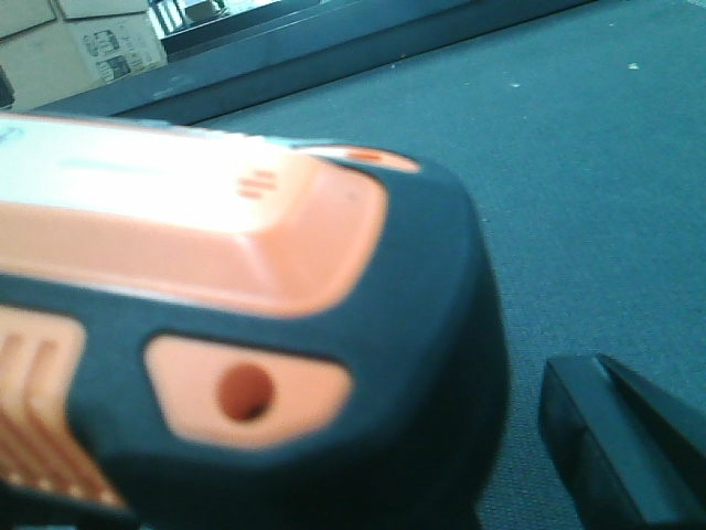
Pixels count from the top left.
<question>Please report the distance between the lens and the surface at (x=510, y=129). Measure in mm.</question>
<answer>Approximately 422 millimeters</answer>
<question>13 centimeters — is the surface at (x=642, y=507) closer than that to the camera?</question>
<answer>Yes</answer>
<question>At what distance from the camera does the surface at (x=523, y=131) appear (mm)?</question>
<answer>Approximately 414 millimeters</answer>
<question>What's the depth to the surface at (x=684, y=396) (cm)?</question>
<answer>Approximately 21.0 centimeters</answer>
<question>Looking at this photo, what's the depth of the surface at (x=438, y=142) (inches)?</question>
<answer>Approximately 17.3 inches</answer>
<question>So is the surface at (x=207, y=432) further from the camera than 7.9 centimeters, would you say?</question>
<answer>No</answer>
